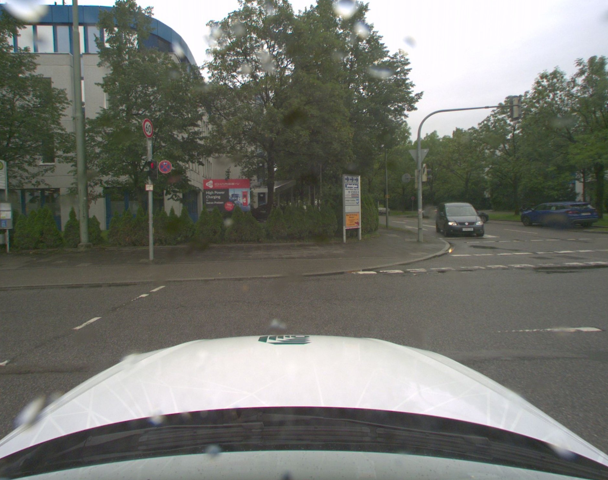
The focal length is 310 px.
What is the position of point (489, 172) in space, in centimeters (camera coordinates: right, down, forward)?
(1861, -684, 3276)

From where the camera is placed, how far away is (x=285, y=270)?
8.39 metres

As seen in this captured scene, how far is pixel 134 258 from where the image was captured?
9.95 m

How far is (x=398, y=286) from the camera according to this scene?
21.2 ft

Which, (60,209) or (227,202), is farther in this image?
(60,209)

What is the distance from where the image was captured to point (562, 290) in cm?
612

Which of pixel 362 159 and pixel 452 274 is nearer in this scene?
pixel 452 274

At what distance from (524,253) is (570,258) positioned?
46.0 inches

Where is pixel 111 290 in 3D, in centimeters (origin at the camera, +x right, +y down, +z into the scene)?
(-416, 108, 649)

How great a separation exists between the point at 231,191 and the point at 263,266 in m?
5.74

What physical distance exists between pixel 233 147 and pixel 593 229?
2019 centimetres

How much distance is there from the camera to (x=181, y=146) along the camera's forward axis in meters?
12.8

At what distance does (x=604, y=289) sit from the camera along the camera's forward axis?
615 cm

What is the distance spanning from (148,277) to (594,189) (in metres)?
29.4

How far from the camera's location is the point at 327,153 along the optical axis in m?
12.4

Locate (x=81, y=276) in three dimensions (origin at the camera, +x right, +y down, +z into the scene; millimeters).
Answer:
(-5813, 947, 7781)

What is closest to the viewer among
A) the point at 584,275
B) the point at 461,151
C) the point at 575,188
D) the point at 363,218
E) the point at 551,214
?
the point at 584,275

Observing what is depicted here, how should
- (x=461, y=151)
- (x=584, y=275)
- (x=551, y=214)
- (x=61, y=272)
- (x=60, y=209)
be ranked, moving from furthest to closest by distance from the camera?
(x=461, y=151) > (x=551, y=214) > (x=60, y=209) > (x=61, y=272) > (x=584, y=275)

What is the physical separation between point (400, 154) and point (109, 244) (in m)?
22.5

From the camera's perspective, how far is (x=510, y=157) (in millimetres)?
31005

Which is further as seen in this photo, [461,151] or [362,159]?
[461,151]

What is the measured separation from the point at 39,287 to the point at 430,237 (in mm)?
15020

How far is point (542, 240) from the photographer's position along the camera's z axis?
47.4 feet
